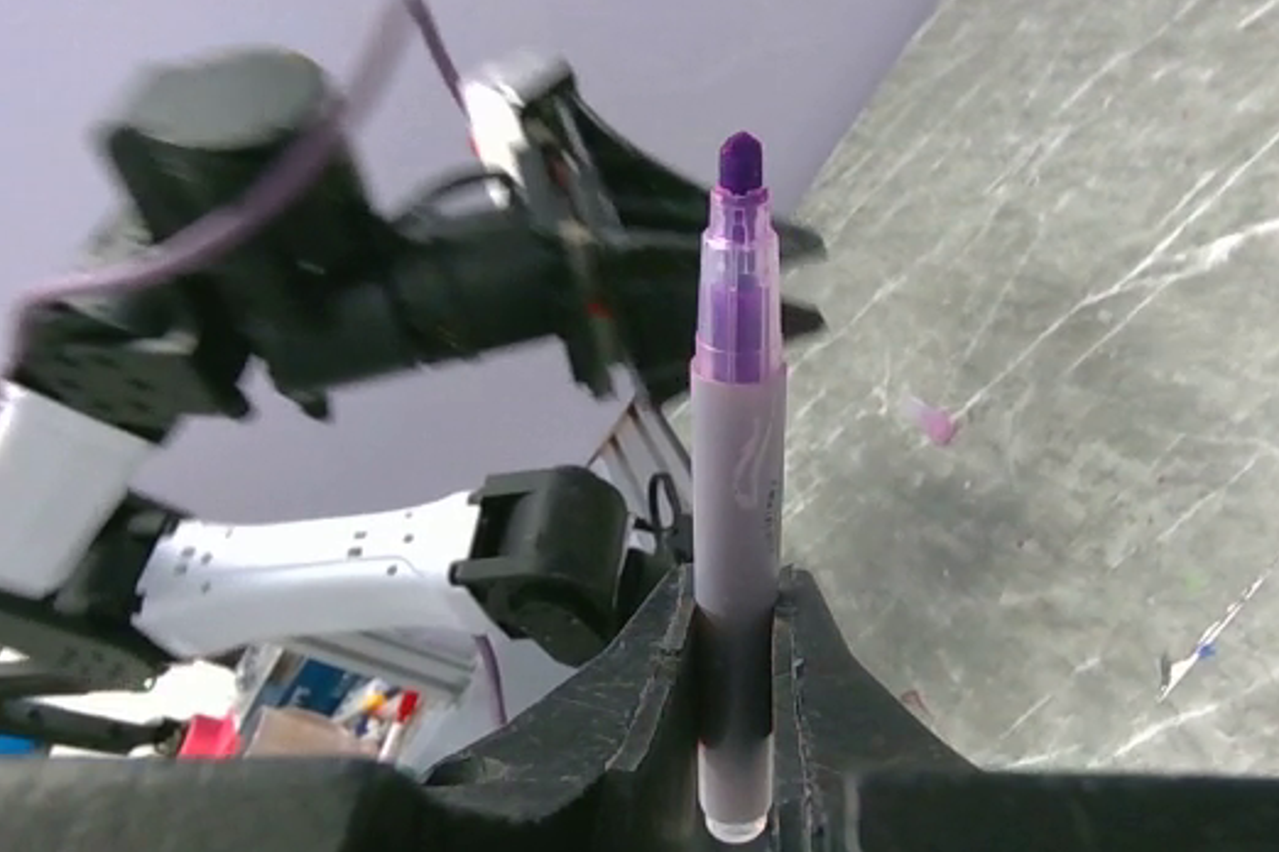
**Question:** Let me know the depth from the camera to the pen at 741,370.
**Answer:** About 10.8 cm

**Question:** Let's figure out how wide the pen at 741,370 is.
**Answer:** About 1.1 cm

